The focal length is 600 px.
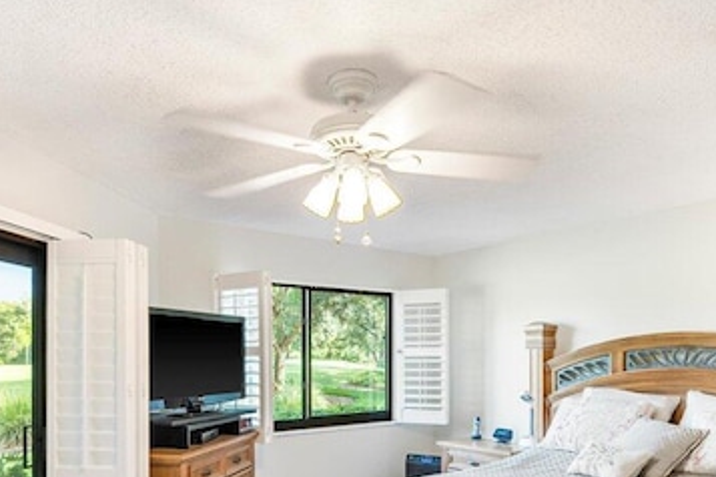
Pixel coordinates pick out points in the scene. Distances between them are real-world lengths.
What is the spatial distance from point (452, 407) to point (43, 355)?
11.8 ft

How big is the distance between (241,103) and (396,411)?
3.68 m

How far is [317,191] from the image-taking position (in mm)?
2227

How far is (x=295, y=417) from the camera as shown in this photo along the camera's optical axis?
4.73 m

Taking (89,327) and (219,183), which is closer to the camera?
(89,327)

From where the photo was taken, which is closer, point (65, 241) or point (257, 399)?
point (65, 241)

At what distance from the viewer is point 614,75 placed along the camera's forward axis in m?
2.11

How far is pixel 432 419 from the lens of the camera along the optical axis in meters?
5.11

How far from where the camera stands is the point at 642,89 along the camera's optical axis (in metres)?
2.23

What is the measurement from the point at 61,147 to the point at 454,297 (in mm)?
3709

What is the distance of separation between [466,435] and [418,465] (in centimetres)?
52

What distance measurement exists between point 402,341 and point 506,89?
343 cm

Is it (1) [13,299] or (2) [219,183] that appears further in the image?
(2) [219,183]

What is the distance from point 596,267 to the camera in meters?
4.45

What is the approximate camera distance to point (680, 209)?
4022 millimetres

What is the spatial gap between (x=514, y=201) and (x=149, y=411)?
8.18 ft

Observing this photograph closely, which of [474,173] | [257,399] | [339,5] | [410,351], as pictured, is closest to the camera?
[339,5]

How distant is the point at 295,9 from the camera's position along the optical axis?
1.66m

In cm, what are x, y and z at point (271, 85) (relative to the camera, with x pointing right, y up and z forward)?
(-30, 52, 212)

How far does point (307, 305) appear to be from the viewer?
4952 millimetres

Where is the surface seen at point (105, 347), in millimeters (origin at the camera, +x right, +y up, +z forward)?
(-1215, -527, 2801)

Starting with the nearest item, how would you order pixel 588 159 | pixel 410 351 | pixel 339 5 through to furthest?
pixel 339 5 → pixel 588 159 → pixel 410 351

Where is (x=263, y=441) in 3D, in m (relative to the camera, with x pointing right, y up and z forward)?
(-0.63, -1.36, 3.88)
